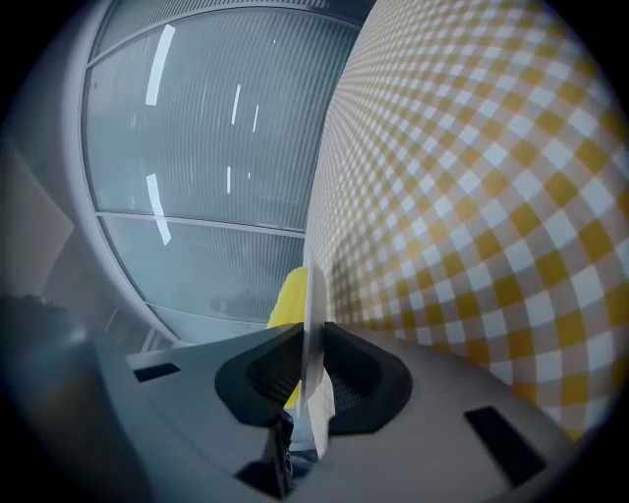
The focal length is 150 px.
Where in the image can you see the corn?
[288,301]

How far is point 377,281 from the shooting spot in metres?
0.120

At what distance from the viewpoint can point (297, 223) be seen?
0.769 m

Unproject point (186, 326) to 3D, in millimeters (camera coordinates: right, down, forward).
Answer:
(-1616, 958, 1385)

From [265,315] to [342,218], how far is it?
1.360 m

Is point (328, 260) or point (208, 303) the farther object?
point (208, 303)

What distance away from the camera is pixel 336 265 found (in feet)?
0.718

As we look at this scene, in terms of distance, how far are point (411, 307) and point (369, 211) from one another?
0.333 ft

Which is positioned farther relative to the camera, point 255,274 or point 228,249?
point 255,274

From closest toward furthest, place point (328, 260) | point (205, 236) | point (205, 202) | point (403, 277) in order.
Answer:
point (403, 277), point (328, 260), point (205, 202), point (205, 236)

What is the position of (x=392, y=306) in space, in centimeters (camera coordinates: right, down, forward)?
(5.7, 4.1, 9.8)

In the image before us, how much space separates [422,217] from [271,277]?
39.31 inches

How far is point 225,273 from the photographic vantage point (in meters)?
0.921

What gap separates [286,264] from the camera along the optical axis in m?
0.931

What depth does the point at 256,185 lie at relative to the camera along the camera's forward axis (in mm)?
625

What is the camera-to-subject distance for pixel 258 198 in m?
0.666

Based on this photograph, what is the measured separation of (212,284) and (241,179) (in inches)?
32.19

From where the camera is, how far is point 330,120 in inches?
14.32
